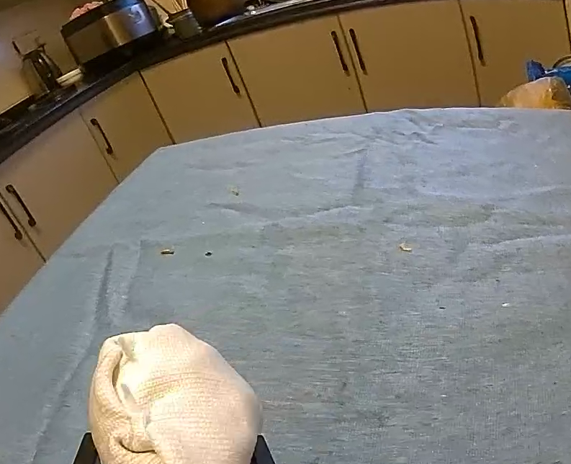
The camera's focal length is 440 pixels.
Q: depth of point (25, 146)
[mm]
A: 991 millimeters
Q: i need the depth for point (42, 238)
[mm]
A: 1016 millimeters
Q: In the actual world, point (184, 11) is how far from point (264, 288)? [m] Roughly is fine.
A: 1.37 meters
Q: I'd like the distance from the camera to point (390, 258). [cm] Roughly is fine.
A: 26 centimeters
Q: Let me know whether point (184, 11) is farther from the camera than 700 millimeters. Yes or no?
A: yes
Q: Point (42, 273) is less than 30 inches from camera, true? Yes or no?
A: yes
